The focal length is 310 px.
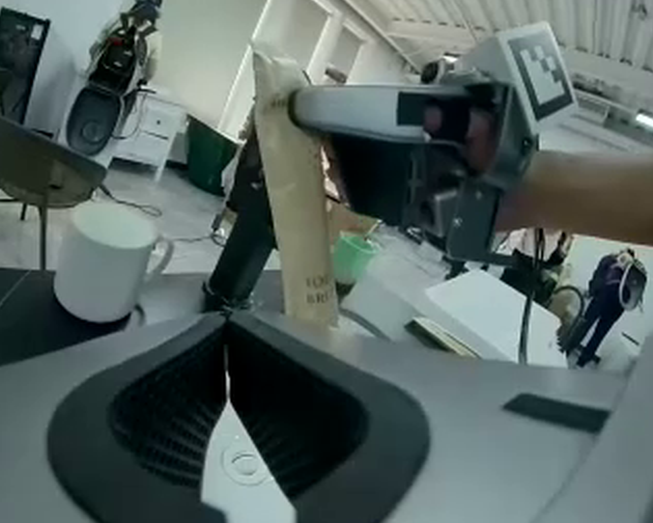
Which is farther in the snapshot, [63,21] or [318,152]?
[63,21]

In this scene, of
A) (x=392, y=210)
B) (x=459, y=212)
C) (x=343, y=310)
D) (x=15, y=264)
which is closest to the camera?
(x=459, y=212)

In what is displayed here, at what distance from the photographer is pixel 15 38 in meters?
1.010

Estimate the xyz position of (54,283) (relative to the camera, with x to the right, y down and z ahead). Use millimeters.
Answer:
(-241, 37, 224)

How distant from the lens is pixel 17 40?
1.028m

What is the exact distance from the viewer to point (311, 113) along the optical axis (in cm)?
16.3

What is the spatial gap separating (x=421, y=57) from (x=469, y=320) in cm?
474.5

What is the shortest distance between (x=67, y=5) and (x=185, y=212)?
2.031 meters

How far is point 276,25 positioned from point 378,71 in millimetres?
2034

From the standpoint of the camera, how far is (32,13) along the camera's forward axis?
44.69 inches

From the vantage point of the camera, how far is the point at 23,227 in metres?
1.082

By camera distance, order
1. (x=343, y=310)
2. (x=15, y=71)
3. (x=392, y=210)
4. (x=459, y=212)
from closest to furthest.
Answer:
(x=459, y=212), (x=392, y=210), (x=343, y=310), (x=15, y=71)

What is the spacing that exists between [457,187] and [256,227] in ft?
0.706

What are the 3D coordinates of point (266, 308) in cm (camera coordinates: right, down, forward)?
(-7.7, 6.4, 42.6)

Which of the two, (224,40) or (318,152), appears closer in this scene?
(318,152)

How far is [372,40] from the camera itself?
3947mm

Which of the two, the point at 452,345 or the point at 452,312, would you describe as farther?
the point at 452,312

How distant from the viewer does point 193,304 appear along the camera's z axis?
1.148 ft

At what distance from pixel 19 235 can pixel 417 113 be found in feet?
5.588

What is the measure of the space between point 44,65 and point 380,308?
113.60 inches

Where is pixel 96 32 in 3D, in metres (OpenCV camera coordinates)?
(-1.815, -1.839, 1.618)

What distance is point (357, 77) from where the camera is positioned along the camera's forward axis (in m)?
4.185

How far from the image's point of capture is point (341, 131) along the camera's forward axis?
0.169 m
